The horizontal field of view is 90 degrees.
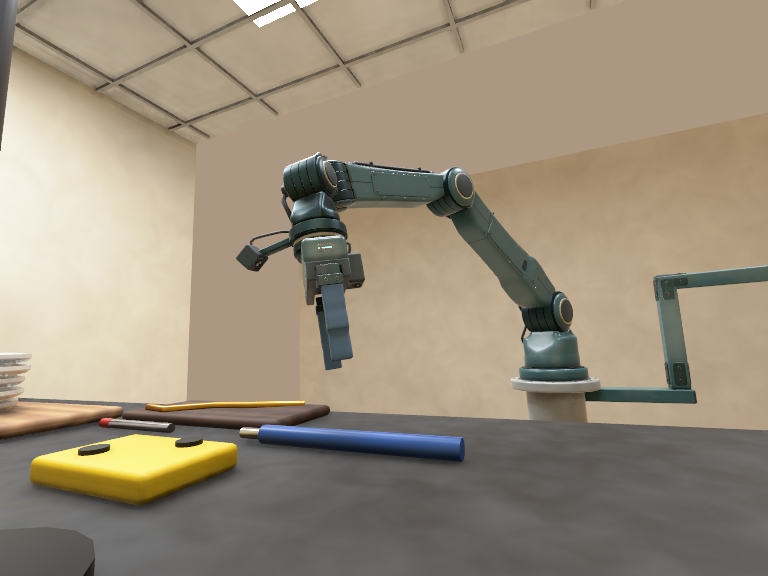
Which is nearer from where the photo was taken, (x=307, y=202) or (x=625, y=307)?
(x=307, y=202)

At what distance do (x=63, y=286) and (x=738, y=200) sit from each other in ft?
19.750

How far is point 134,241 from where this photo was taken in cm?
309.1

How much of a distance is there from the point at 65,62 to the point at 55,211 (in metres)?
1.034

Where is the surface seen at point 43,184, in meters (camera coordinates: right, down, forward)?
(-2.275, -0.692, 2.561)

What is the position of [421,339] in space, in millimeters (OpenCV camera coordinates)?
(500, 687, 5114)

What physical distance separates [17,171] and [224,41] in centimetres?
155.8

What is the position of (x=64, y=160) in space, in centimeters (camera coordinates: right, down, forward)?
(-224.0, -89.4, 268.7)

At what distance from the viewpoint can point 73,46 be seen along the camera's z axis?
2.506 m

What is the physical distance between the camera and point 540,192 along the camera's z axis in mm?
4718

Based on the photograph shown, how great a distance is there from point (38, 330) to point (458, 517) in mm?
3187

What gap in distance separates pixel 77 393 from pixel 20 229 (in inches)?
44.53

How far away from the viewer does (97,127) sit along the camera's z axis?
2.910 meters

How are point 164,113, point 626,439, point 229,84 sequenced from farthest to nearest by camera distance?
point 164,113 > point 229,84 > point 626,439

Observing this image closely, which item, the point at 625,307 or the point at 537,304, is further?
the point at 625,307

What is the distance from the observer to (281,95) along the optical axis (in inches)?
120.68

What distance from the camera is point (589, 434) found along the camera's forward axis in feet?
1.348

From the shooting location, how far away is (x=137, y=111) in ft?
10.511

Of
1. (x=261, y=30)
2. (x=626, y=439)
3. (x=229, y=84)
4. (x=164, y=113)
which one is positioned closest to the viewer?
(x=626, y=439)

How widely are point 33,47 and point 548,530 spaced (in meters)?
3.717

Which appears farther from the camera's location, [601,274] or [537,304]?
[601,274]

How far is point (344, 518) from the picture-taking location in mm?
232

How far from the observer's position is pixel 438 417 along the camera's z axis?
0.533 meters
